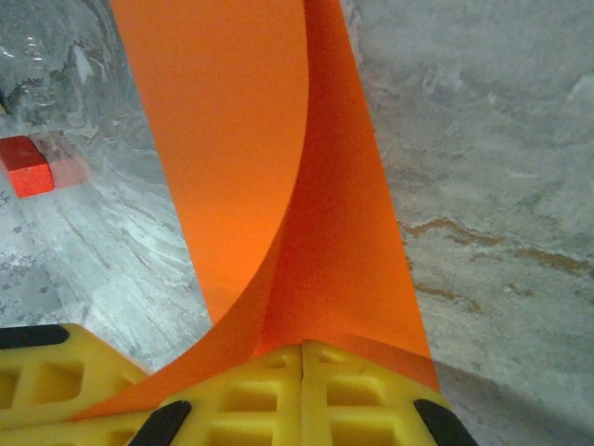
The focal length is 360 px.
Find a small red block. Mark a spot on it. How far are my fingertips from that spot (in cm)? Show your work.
Where the fingertips would meet: at (302, 360), depth ≈ 9.3 cm
Small red block: at (25, 165), depth ≈ 31.5 cm
Ahead = object depth − fingertip depth = 31.5 − 9.3 = 22.2 cm
Right of the fingertips ≈ -24.0 cm
Down from the fingertips ≈ -8.6 cm
Total distance = √(ahead² + right² + down²) = √(22.2² + (-24.0)² + (-8.6)²) = 33.8 cm
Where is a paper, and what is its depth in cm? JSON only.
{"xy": [277, 167], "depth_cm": 10.1}
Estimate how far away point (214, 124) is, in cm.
11.6
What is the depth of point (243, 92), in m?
0.101
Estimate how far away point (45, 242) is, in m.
0.515
